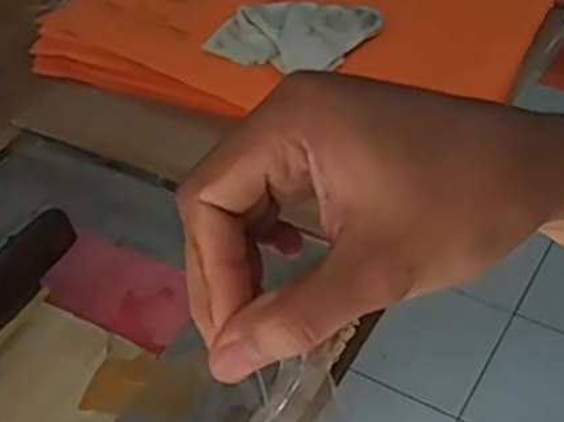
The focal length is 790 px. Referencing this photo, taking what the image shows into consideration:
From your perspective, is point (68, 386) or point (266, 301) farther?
point (68, 386)

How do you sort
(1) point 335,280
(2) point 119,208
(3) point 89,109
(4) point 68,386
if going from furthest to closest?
(3) point 89,109, (2) point 119,208, (4) point 68,386, (1) point 335,280

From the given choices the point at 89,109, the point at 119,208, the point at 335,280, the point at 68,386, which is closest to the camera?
the point at 335,280

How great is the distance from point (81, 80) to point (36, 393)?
0.415m

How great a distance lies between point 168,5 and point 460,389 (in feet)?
3.245

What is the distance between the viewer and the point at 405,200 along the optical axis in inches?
9.31

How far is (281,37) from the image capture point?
0.843 metres

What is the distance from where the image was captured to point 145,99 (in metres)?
0.858

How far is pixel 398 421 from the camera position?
160.5cm

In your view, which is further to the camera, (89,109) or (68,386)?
(89,109)

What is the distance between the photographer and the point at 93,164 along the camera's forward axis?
0.809m

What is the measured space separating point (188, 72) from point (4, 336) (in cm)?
33.7

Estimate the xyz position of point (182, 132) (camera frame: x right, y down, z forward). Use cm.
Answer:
(-9.8, -7.8, 79.7)

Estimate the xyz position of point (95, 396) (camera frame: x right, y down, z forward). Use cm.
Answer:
(-14.1, 14.0, 60.7)

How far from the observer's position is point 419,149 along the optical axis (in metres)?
0.237

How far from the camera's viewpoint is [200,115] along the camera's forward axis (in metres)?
0.808

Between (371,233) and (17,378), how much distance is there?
469mm

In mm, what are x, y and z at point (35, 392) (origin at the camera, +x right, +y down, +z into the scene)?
(-188, 139, 617)

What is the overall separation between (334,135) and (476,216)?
1.98 inches

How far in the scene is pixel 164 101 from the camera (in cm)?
84.2

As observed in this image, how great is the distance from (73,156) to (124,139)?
5.4 cm

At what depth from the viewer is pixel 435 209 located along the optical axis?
237 mm
